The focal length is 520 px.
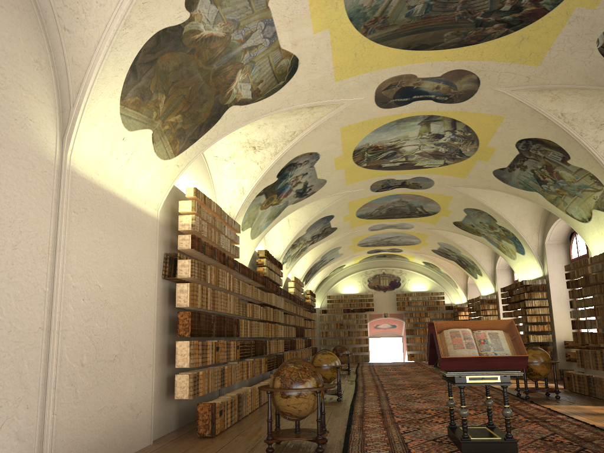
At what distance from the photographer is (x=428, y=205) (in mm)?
22999

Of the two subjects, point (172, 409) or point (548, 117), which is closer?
point (172, 409)

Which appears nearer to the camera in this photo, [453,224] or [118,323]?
[118,323]

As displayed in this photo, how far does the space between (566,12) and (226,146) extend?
7.92 m

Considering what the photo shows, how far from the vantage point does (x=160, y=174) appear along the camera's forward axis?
9543mm

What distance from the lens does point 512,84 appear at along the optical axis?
38.7 ft

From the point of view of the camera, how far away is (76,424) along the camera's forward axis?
22.3 ft

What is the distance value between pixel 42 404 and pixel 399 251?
31.0 meters

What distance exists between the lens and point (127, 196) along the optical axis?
28.3ft

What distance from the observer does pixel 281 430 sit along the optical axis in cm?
877

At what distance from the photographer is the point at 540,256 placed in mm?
21097

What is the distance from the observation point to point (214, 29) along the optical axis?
26.2 feet

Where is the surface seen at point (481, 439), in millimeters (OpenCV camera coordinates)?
(2687, 3034, 7825)

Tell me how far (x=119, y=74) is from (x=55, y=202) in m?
1.96

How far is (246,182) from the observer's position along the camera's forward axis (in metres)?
14.1

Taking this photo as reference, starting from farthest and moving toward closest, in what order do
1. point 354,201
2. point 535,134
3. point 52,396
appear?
1. point 354,201
2. point 535,134
3. point 52,396

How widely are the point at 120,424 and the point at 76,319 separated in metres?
2.12

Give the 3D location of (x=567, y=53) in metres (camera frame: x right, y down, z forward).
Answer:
(5.19, -3.57, 10.21)

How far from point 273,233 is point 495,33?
13.2 meters

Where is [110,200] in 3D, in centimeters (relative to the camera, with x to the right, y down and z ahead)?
(-294, -56, 803)

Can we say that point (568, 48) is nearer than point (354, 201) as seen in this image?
Yes

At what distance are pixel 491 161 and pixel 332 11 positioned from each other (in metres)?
9.39

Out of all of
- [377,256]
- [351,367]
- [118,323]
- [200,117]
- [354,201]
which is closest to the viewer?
[118,323]
